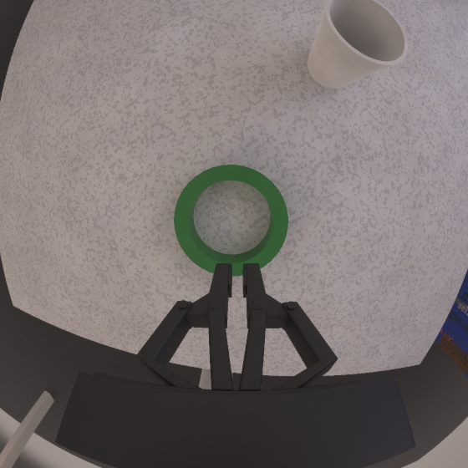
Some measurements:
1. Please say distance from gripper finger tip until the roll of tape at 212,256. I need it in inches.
3.6
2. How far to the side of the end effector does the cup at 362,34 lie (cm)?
10.9 to the right
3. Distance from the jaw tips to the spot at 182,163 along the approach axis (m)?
0.117
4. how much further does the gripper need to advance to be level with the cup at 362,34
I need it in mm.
106
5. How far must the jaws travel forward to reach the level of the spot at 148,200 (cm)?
10.6
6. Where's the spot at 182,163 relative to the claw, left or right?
left
